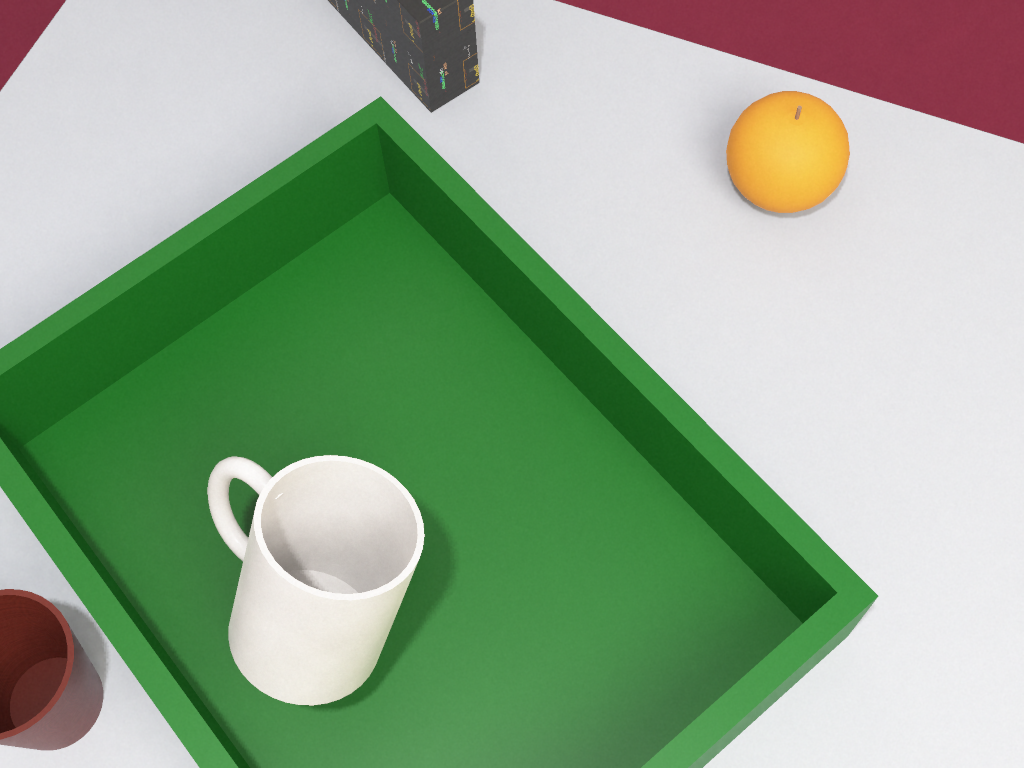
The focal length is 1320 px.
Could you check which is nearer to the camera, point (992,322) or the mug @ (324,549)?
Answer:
The mug @ (324,549)
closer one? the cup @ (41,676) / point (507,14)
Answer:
The cup @ (41,676)
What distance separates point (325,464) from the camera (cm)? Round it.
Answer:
Approximately 60 cm
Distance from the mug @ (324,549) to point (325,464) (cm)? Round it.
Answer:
Approximately 7 cm
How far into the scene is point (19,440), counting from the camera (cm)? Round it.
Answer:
Approximately 76 cm
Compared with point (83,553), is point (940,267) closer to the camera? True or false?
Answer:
False
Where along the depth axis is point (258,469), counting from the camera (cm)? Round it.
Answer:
Approximately 60 cm
